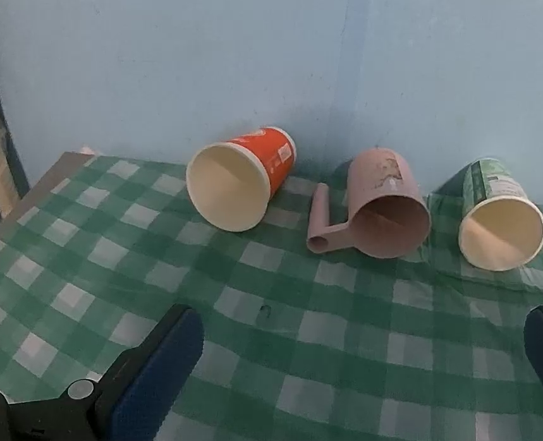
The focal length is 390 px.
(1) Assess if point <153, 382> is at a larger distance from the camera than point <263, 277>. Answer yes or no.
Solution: No.
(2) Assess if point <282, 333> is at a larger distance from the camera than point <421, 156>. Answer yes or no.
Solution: No.
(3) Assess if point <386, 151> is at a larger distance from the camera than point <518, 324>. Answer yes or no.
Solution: Yes.
